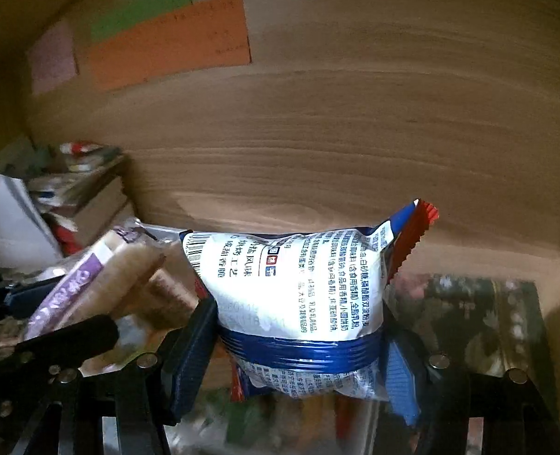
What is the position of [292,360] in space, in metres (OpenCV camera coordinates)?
(0.004, 0.042, 0.084)

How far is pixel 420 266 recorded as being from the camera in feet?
0.847

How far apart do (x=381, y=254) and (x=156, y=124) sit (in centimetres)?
27.1

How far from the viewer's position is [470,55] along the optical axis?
14.0cm

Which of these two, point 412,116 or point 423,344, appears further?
point 412,116

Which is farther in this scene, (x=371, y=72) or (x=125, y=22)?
(x=125, y=22)

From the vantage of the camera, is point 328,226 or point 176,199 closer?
point 328,226

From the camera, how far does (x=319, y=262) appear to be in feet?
0.279

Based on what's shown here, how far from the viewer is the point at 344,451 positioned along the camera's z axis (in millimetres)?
105

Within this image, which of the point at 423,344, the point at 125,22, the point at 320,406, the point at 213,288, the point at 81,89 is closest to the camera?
the point at 423,344

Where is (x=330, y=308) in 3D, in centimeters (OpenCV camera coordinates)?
(1.5, 2.4, 8.1)

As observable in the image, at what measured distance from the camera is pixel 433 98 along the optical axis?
171 mm

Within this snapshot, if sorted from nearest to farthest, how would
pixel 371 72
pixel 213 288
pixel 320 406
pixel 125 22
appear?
pixel 213 288
pixel 320 406
pixel 371 72
pixel 125 22

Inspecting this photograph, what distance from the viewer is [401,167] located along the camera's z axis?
21.5 centimetres

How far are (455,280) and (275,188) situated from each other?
0.654 feet

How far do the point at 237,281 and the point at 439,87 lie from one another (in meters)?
0.187

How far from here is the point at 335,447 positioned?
110mm

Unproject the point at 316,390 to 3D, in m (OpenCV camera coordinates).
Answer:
(0.012, 0.056, 0.087)

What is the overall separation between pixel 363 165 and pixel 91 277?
207 millimetres

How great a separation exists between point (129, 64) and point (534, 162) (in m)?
0.383

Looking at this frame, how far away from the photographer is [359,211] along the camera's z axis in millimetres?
255

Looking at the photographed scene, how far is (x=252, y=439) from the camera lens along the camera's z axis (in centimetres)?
12.8

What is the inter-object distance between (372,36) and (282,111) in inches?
3.73
